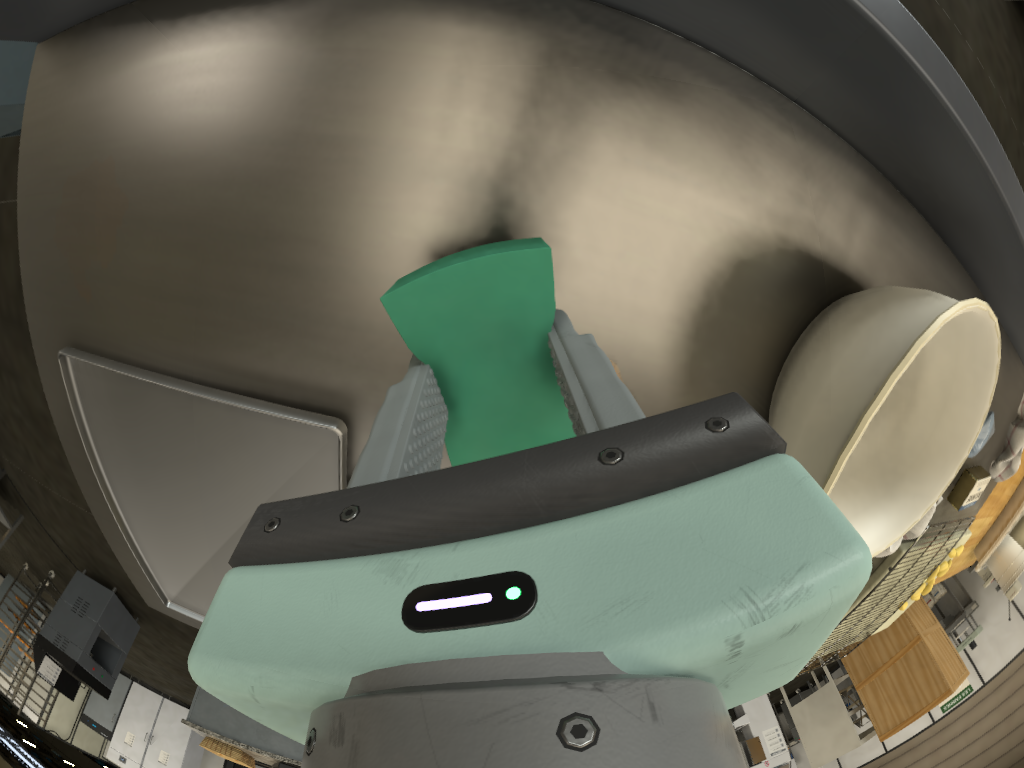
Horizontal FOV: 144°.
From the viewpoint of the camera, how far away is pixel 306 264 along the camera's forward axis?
20.6 cm

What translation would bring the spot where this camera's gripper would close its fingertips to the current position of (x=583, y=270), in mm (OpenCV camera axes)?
(48, -48, 34)

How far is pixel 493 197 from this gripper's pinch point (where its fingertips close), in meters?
0.083

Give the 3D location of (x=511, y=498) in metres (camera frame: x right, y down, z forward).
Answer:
(0.000, 0.019, 0.066)

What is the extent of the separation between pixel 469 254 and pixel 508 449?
85 millimetres

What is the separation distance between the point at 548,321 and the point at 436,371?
48 millimetres

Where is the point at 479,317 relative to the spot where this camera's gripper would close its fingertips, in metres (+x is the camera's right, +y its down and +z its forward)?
(-0.004, -0.009, -0.034)

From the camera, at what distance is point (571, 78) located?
0.168 metres

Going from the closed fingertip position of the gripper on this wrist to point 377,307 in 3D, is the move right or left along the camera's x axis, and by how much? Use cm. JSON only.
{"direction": "left", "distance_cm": 6.9}

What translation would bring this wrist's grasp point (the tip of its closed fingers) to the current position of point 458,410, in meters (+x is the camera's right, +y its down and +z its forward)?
(-0.014, 0.026, -0.017)

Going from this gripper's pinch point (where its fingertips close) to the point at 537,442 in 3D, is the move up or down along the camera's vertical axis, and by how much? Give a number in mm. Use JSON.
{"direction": "down", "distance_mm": 41}

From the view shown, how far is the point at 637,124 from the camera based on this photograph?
0.181 m

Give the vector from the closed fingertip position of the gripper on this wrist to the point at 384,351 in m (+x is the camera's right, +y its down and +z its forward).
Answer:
(-0.068, -0.004, 0.050)

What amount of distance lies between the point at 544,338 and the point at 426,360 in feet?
0.154

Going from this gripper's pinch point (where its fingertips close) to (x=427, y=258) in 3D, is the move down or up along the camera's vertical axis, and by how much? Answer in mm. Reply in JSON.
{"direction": "up", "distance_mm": 53}

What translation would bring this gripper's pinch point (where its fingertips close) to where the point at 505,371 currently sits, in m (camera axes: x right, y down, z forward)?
(0.005, 0.010, -0.024)

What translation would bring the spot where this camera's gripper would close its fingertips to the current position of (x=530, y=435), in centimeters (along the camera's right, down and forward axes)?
(1.6, 3.8, -0.9)

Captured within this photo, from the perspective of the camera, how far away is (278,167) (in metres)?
0.178

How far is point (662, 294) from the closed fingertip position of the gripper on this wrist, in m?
0.113

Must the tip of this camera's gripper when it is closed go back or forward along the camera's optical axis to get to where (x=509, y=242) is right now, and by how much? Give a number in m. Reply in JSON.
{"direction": "back", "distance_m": 0.021}
